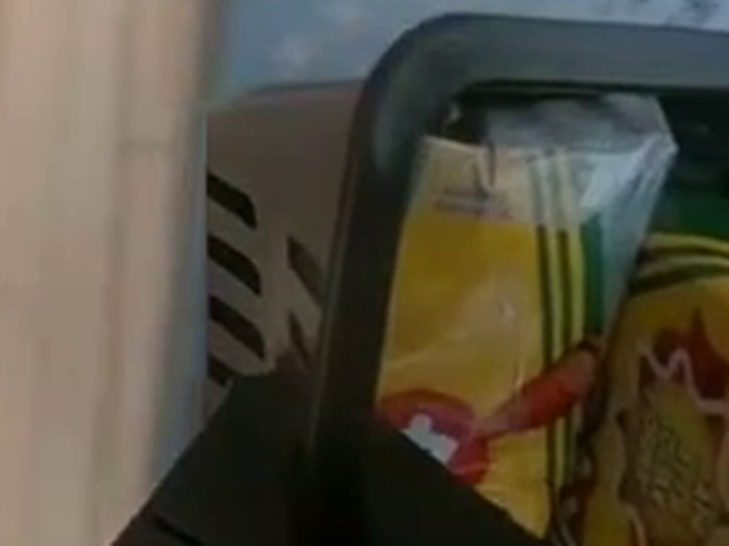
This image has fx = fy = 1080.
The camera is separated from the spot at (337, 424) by nine centimetres.
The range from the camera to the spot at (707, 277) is fourteen centimetres.
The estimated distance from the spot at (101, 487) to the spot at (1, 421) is four centimetres.
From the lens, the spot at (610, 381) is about fifteen centimetres away.
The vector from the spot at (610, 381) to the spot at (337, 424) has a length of seven centimetres.
